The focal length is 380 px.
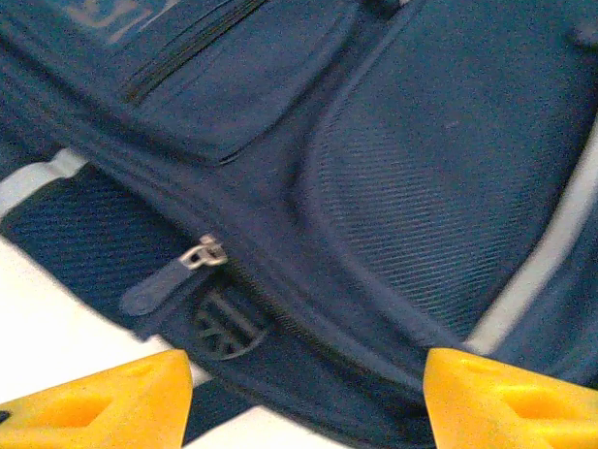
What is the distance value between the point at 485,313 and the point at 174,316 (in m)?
0.13

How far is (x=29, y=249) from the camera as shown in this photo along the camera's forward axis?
15.4 cm

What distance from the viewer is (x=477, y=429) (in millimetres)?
67

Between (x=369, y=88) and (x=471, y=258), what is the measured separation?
84mm

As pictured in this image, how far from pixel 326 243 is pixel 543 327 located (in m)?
0.10

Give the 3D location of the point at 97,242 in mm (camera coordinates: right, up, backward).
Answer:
(-84, -8, -159)

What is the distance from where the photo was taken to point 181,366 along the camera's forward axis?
0.287 ft

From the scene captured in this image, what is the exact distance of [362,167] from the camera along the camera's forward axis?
0.15 m

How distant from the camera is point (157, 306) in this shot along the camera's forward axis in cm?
15.9

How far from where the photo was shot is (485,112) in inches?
7.18

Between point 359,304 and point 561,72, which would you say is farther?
point 561,72

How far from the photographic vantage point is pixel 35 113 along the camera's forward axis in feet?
0.51

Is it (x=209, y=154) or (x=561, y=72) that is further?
(x=561, y=72)

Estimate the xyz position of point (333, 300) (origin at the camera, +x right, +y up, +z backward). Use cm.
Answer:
(1.3, -2.9, -14.6)

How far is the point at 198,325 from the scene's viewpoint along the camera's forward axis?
16.7cm

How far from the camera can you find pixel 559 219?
6.90 inches

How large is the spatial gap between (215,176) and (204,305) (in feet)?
0.19

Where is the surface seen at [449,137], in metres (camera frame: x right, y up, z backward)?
(0.069, 0.040, -0.173)

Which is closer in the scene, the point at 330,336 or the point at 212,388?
the point at 330,336

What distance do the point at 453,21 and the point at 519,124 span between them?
2.42 inches

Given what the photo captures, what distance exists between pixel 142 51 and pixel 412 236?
0.454ft
